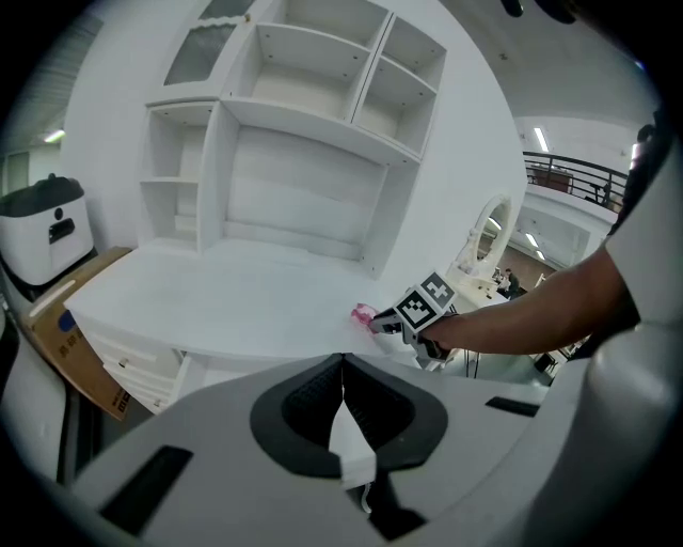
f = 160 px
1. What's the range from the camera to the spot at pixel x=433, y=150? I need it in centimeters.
68.8 centimeters.
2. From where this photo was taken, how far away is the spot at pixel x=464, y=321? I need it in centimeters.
22.1 centimeters.
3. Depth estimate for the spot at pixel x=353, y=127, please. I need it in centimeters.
39.3 centimeters.
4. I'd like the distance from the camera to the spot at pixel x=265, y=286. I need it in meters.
0.434 meters.
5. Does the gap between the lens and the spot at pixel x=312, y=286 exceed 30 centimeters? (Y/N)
Y.
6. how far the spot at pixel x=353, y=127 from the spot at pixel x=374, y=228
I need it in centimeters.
46.2 centimeters.
